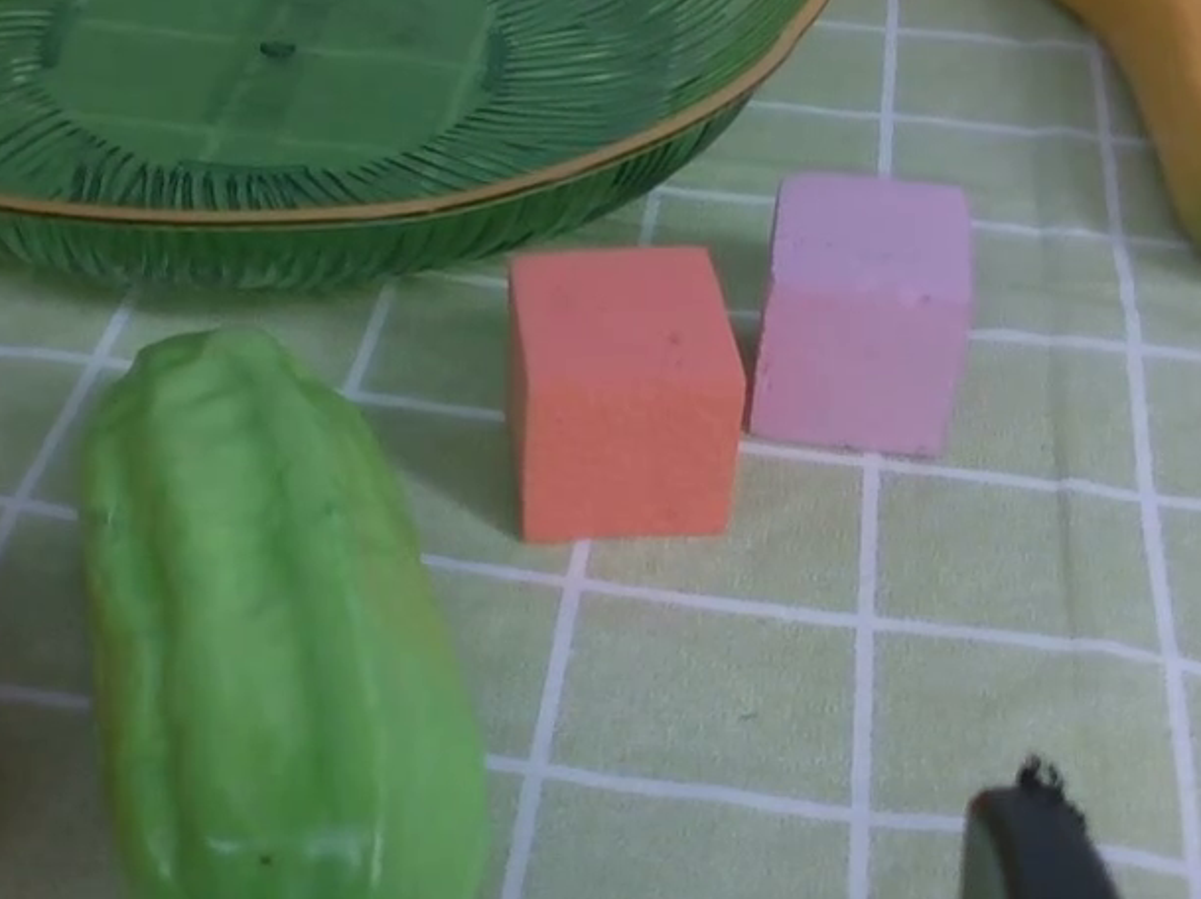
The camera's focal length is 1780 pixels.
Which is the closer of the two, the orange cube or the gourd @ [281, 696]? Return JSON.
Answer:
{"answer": "gourd"}
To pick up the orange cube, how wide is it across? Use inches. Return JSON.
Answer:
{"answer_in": 1.5}
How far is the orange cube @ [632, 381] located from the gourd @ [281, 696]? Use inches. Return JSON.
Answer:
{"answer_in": 3.4}
